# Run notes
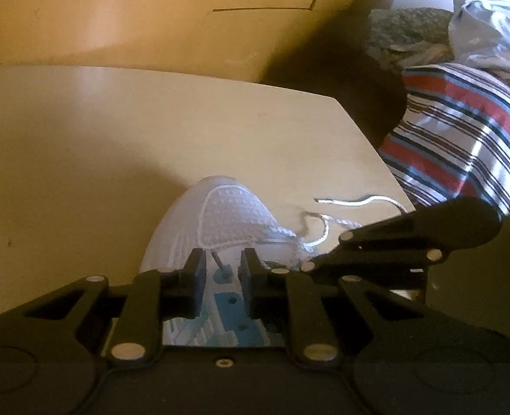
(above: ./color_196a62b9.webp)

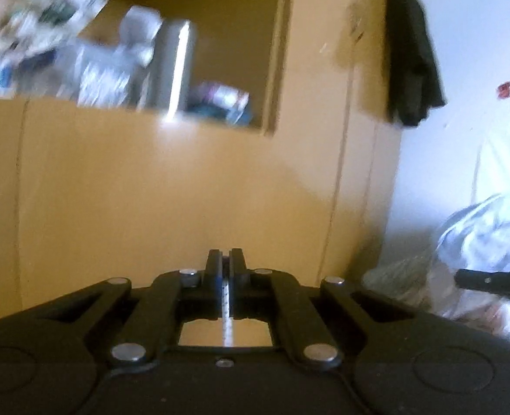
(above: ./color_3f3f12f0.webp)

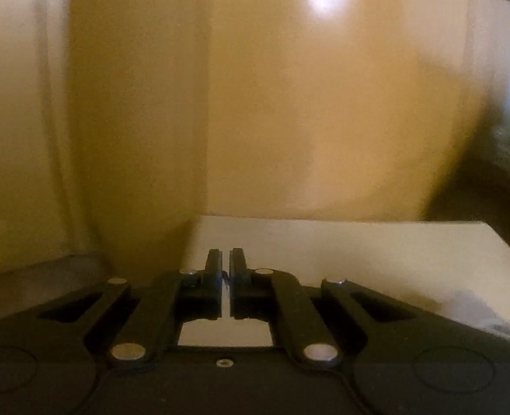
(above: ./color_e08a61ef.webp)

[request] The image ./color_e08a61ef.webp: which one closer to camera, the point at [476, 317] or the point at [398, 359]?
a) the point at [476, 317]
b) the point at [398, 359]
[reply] b
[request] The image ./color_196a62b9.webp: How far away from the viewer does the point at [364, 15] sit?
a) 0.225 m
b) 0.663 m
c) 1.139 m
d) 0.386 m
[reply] c
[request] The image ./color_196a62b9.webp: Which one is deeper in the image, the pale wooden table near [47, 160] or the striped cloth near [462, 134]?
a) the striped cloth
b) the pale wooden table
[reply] a
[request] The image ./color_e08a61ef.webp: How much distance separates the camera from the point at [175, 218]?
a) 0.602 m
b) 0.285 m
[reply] a
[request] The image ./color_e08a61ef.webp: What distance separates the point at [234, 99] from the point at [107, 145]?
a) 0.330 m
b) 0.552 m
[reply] a
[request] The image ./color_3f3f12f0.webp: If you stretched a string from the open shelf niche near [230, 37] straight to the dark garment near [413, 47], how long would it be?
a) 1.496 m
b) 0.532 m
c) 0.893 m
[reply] c
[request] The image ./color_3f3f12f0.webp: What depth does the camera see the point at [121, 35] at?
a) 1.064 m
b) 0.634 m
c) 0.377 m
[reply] b
